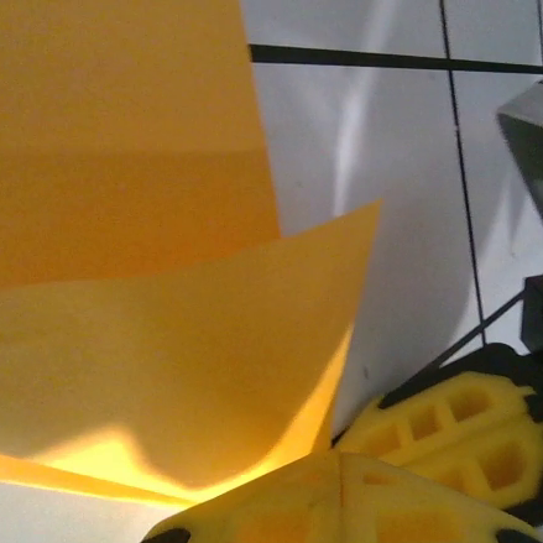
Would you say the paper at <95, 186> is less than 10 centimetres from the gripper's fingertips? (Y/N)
Y
